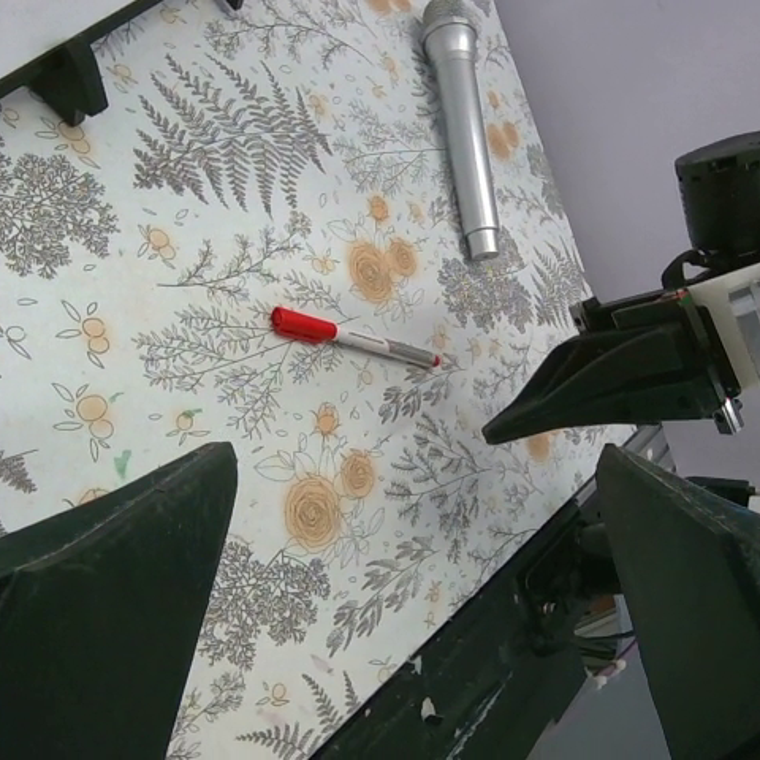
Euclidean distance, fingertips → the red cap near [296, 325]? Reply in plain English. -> I'd put it at 0.222 meters.
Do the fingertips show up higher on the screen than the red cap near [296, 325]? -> No.
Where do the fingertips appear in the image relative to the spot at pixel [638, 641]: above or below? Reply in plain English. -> In the image, the fingertips are above the spot at pixel [638, 641].
